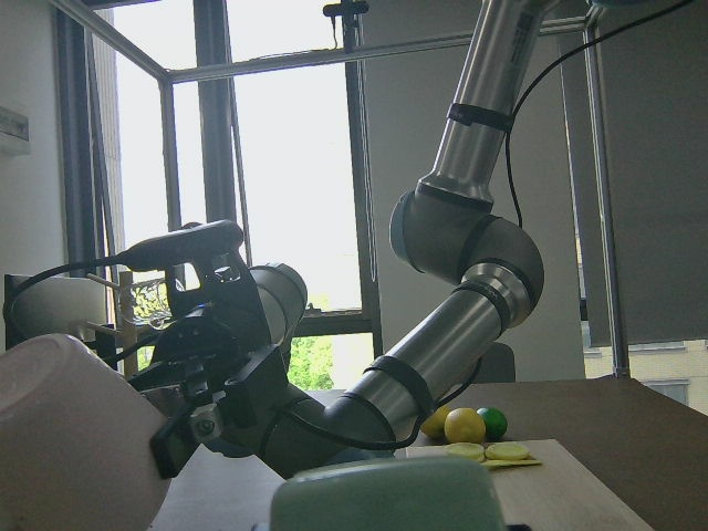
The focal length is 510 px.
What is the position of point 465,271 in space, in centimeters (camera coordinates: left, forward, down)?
(-12.8, 59.5, 0.4)

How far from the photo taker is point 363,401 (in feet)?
1.409

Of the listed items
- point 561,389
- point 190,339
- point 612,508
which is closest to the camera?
point 190,339

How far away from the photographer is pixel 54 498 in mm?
219

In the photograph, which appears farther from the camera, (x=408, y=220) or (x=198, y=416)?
(x=408, y=220)

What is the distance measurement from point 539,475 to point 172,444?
57.4 centimetres

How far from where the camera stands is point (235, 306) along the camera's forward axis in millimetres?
388

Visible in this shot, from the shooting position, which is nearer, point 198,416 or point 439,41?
point 198,416

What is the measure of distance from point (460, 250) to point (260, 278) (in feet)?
0.863

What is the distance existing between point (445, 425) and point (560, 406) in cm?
34.1

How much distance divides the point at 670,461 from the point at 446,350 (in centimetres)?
47.9

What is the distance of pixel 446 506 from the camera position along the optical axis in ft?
0.365

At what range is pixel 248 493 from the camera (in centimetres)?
72.7

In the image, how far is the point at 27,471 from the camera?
21.3cm

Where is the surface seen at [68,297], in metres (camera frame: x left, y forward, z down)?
(0.625, 1.121, 0.062)

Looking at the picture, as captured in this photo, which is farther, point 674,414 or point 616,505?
point 674,414

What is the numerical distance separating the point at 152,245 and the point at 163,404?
0.392 feet

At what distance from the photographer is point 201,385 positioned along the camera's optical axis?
326 mm

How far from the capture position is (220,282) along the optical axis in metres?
0.387

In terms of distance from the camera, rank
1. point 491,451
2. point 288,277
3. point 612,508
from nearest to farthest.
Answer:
1. point 288,277
2. point 612,508
3. point 491,451

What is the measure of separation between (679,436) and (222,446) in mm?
763

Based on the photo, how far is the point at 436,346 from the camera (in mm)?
481

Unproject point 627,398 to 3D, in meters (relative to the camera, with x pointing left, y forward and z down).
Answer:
(-0.581, 1.093, 0.278)
